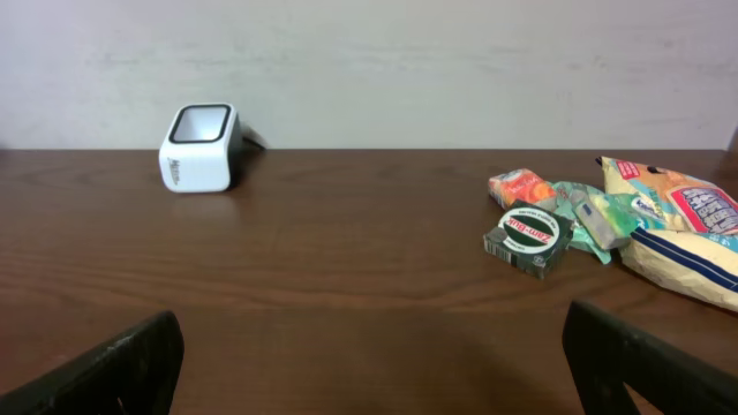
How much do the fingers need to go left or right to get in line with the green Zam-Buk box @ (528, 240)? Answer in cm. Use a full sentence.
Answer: The off-center distance of the green Zam-Buk box @ (528, 240) from the gripper centerline is 15.4 centimeters right.
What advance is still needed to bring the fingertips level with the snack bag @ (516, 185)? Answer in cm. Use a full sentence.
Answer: Measured along the approach axis, the fingertips are short of the snack bag @ (516, 185) by 33.9 centimeters.
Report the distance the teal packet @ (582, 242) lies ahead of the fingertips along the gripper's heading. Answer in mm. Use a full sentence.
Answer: The teal packet @ (582, 242) lies ahead of the gripper tips, along the gripper axis, by 261 millimeters.
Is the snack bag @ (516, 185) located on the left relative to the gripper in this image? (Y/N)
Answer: N
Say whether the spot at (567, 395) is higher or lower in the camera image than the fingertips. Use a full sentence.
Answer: The spot at (567, 395) is lower in the camera image.
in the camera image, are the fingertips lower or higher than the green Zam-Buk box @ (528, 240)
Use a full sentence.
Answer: In the camera image, the fingertips appear lower than the green Zam-Buk box @ (528, 240).
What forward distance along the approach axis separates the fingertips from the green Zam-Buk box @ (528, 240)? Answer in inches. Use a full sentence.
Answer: Along the tool axis, the green Zam-Buk box @ (528, 240) sits beyond the tool tip by 9.5 inches.
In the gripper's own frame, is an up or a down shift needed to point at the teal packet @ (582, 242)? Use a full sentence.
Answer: To aim directly at the teal packet @ (582, 242), the end effector must shift, in its own frame, down.
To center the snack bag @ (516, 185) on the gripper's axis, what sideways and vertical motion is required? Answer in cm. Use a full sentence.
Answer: In the gripper frame, pointing the fingers straight at the snack bag @ (516, 185) calls for a shift of 17.4 centimeters right and 8.9 centimeters down.
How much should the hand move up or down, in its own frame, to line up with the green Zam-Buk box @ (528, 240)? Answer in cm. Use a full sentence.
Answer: The TCP, moving up or down in the gripper frame to center on the green Zam-Buk box @ (528, 240), needs to go 10.7 centimeters down.
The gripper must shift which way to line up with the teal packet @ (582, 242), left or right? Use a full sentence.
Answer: Compared with the jaws, the teal packet @ (582, 242) is off to the right.
